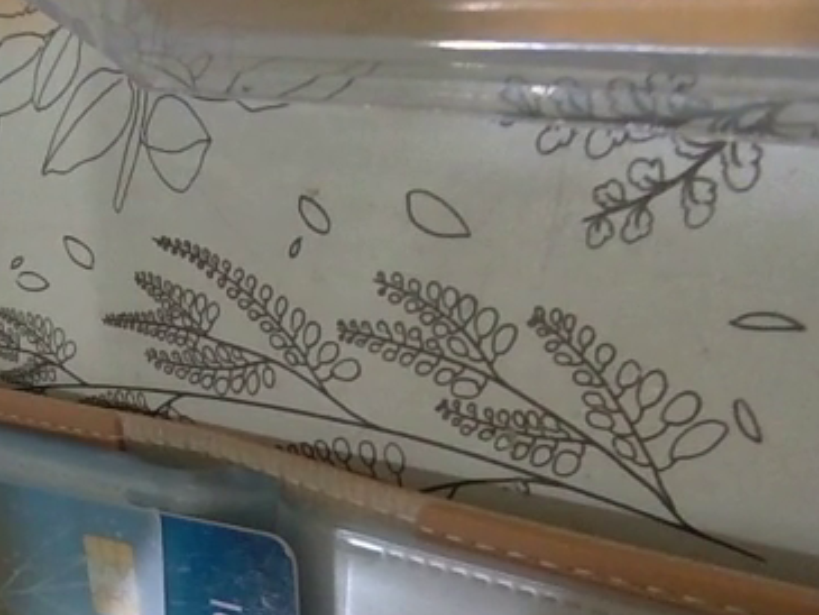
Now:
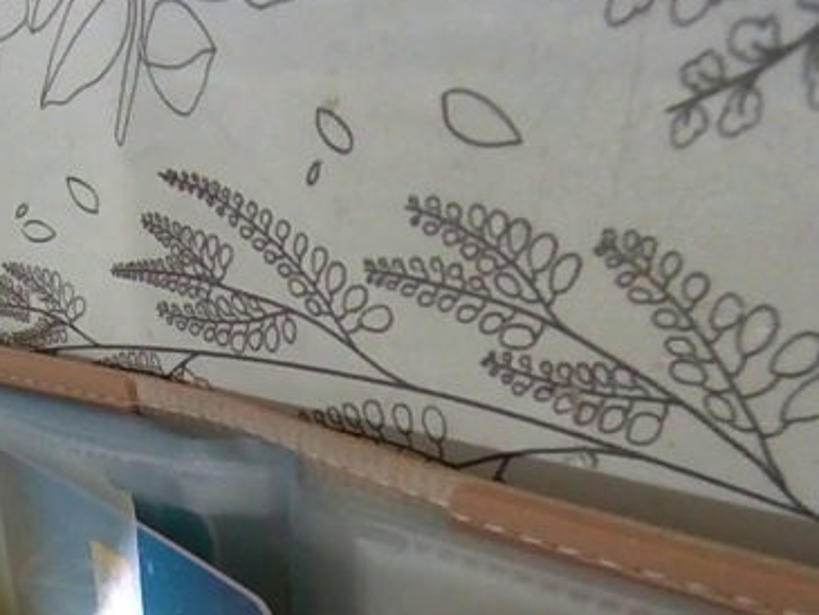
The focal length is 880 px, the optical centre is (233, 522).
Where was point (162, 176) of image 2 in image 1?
[156, 241]
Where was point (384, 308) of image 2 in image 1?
[354, 361]
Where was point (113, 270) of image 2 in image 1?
[104, 319]
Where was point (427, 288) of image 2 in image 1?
[391, 346]
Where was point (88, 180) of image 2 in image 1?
[85, 240]
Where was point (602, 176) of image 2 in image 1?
[534, 265]
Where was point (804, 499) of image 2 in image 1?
[687, 519]
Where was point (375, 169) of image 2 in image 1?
[349, 248]
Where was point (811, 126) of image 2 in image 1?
[687, 240]
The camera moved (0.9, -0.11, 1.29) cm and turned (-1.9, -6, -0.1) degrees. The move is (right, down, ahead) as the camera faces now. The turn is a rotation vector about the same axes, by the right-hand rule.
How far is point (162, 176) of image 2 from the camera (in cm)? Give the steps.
Match in image 1: (156, 241)
Lens distortion: small
Corrected for the turn = (156, 241) rotated by (1.9, 6, 0.1) degrees = (249, 210)
Disparity in x = 249 - 162 = 87 px
Pixels from centre = 249 - 233 = 16 px
Depth = (focal length * move right - pixels from centre * move ahead) / disparity = (880 * 0.9 - 16 * 1.29) / 87 = (792 - 20.64) / 87 = 771.36 / 87 = 8.9 cm
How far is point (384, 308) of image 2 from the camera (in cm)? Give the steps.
Match in image 1: (354, 361)
Lens distortion: small
Corrected for the turn = (354, 361) rotated by (1.9, 6, 0.1) degrees = (451, 327)
Disparity in x = 451 - 384 = 67 px
Pixels from centre = 451 - 233 = 218 px
Depth = (focal length * move right - pixels from centre * move ahead) / disparity = (880 * 0.9 - 218 * 1.29) / 67 = (792 - 281.22) / 67 = 510.78 / 67 = 7.6 cm
